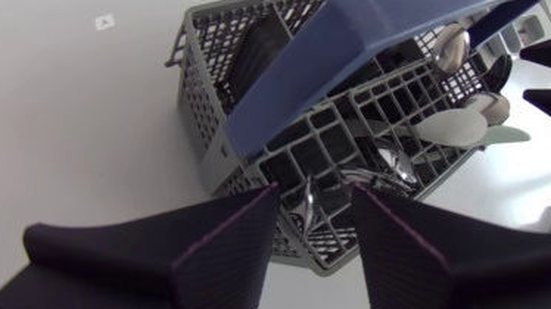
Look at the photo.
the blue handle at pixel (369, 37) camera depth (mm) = 72
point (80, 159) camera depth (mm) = 229
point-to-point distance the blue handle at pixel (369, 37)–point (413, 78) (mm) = 139
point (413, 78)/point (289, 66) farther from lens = point (413, 78)
